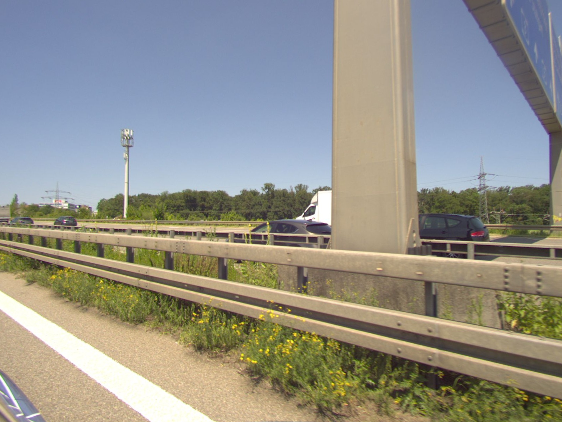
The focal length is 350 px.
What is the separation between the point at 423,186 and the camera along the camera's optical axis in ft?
69.2

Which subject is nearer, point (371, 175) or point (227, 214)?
point (371, 175)

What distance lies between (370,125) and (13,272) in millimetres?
9796

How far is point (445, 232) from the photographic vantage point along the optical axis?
1141cm

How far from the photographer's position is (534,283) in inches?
88.0

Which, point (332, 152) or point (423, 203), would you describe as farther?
point (423, 203)

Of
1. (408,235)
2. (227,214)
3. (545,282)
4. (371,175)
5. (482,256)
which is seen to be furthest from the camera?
(227,214)

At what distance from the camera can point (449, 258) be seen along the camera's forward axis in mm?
2540

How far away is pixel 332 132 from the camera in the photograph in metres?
4.81

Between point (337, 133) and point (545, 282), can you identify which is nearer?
point (545, 282)

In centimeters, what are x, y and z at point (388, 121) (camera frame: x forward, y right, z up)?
(430, 132, 106)

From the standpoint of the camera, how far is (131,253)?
9432mm

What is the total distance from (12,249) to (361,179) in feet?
35.5

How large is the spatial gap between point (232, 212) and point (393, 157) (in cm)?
4711

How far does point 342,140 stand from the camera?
4734 mm

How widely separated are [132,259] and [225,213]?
40.7 m

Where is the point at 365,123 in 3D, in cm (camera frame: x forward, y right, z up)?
(449, 108, 109)

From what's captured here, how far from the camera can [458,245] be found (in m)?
11.2

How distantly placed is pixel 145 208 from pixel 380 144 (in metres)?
69.8

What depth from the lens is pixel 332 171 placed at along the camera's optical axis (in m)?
4.90

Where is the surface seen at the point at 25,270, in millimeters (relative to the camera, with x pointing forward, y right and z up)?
(9219, -6697, -1520)

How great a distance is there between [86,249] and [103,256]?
79 centimetres

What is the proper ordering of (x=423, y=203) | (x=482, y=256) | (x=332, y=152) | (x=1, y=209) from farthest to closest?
(x=1, y=209)
(x=423, y=203)
(x=332, y=152)
(x=482, y=256)
